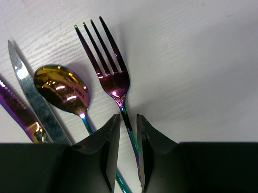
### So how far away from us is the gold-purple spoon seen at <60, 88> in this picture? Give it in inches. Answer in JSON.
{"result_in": 4.9}

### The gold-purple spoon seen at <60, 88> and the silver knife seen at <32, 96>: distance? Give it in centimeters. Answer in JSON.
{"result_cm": 4.4}

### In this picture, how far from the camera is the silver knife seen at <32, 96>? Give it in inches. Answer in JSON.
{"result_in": 5.8}

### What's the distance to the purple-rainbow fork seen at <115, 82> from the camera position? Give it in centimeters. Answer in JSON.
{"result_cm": 13.7}

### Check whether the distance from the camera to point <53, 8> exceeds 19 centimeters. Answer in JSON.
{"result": false}

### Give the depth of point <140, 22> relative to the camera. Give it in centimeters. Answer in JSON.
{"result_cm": 12.6}

